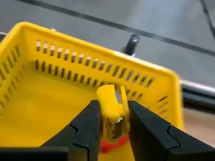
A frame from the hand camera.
Comparing how far the small yellow stapler at (108,97) and the surface at (126,81) are from the camera, the farther is the surface at (126,81).
The distance from the surface at (91,22) to the small yellow stapler at (108,97) is 166cm.
Looking through the camera, the surface at (0,28) is about 134cm away.
